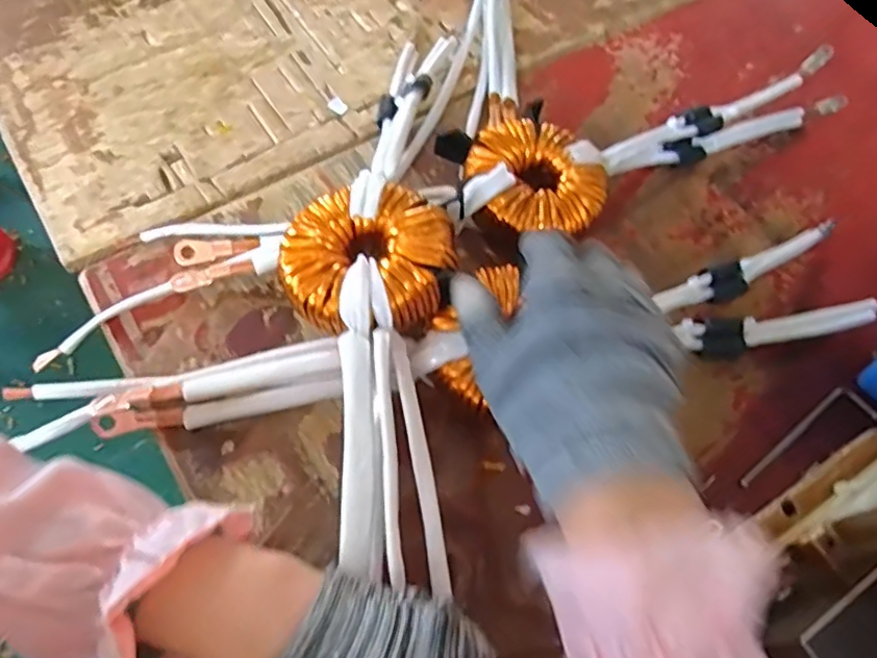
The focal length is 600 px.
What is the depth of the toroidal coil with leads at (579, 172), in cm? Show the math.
Edge pixels: (446, 159), (801, 107)
True size ~ 29.5 cm
Size in the image = sqrt((801 - 446)**2 + (159 - 107)**2) = 359 px
Depth = focal length * true size / size in the image = 600 * 29.5 / 359 = 49.3 cm
